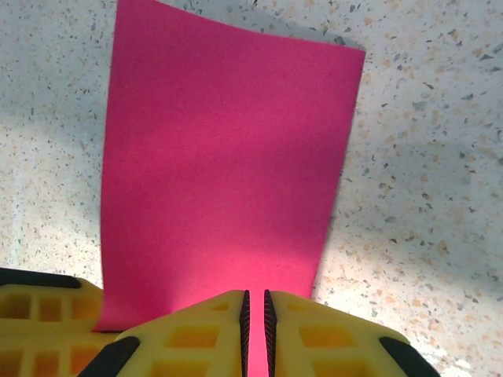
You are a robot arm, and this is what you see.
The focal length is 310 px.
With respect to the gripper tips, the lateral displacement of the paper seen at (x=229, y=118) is 1.2 centimeters to the left.
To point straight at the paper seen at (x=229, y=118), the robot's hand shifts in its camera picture up.
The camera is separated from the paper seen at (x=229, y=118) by 14.2 centimeters.
